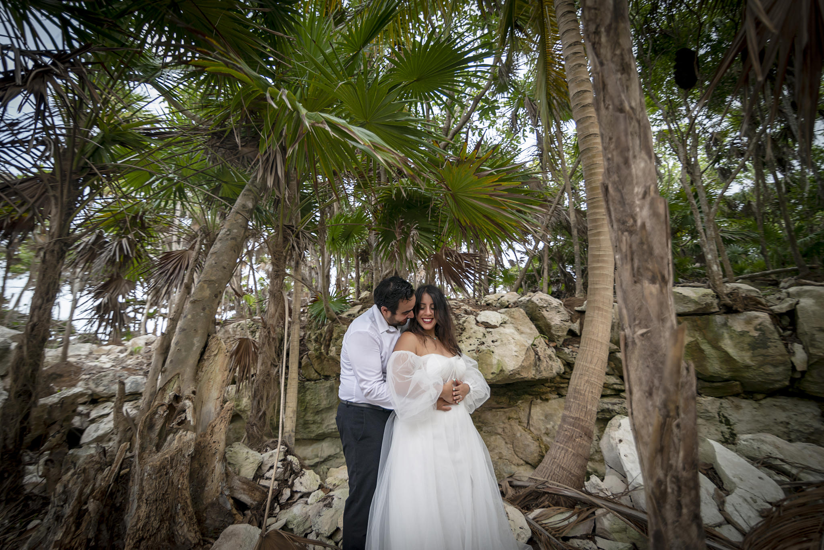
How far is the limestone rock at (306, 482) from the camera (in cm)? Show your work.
Edges: (293, 482), (321, 482)
Actual size ≈ 25.6 cm
Size in the image = 321 - 293 = 28 px
Focal length ≈ 340 px
Distance = focal length × actual size / size in the image = 340 × 25.6 / 28 = 310.9 cm
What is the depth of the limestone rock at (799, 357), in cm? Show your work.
Edges: (796, 342), (801, 371)
Actual size ≈ 34.3 cm
Size in the image = √((801 - 796)² + (371 - 342)²) = 29 px
Distance = focal length × actual size / size in the image = 340 × 34.3 / 29 = 402.1 cm
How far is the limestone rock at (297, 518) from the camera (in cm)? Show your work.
Edges: (284, 528), (310, 513)
Actual size ≈ 23.8 cm
Size in the image = √((310 - 284)² + (528 - 513)²) = 30 px
Distance = focal length × actual size / size in the image = 340 × 23.8 / 30 = 269.7 cm
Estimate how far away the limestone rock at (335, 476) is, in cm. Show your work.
Edges: (333, 467), (333, 490)
Actual size ≈ 23.4 cm
Size in the image = 490 - 467 = 23 px
Distance = focal length × actual size / size in the image = 340 × 23.4 / 23 = 345.9 cm
